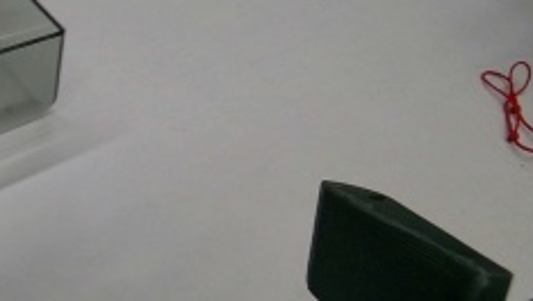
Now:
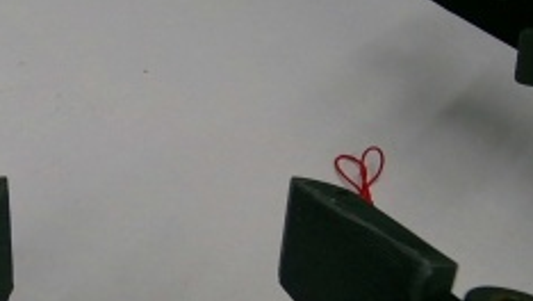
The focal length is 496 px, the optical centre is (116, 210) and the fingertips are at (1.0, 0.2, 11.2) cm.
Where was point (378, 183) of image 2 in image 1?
[525, 94]
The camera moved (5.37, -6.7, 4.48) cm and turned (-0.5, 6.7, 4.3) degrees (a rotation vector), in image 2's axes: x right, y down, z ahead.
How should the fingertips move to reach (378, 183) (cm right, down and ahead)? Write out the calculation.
Match in image 1: (525, 94)
Lens distortion: small
Without the rotation = (525, 94) rotated by (0.5, -6.7, -4.3) degrees = (428, 73)
Parallax in y = 73 - 183 = -110 px
Pixels from centre = 73 - 210 = -137 px
Depth = (focal length · move down - pixels from centre · move ahead) / parallax = (496 · (-6.7) - (-137) · 4.48) / (-110) = (-3323.2 - (-613.76)) / (-110) = -2709.44 / (-110) = 24.6 cm
Right of the camera = (x - centre x) · depth / focal length = (378 - 116) · 24.6 / 496 = 13.0 cm
Down from the camera = (y - centre y) · depth / focal length = (183 - 210) · 24.6 / 496 = -1.3 cm
Offset = (right, down, depth) - fingertips = (13.0, -1.3, 24.6) - (1.0, 0.2, 11.2) = (12.0, -1.5, 13.4) cm
If I closed now, would that point be between the fingertips? no
